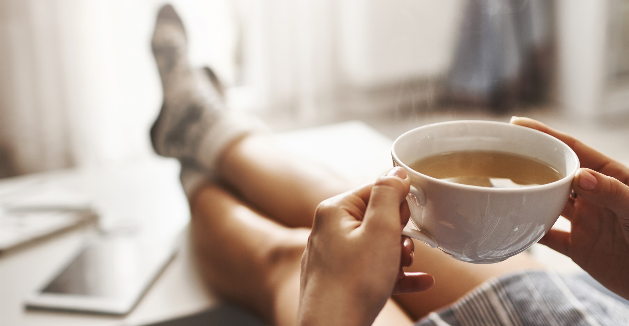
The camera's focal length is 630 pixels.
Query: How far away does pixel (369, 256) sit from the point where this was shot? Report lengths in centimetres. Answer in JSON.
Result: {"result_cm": 39.2}
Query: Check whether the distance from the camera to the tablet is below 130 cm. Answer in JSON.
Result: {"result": true}
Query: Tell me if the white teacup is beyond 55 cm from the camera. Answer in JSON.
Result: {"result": false}
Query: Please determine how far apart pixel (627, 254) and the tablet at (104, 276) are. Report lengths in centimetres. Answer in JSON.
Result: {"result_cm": 56.1}
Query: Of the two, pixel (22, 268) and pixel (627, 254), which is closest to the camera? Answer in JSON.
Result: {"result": "pixel (627, 254)"}
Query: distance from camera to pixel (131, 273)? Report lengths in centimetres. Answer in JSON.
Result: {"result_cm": 74.6}
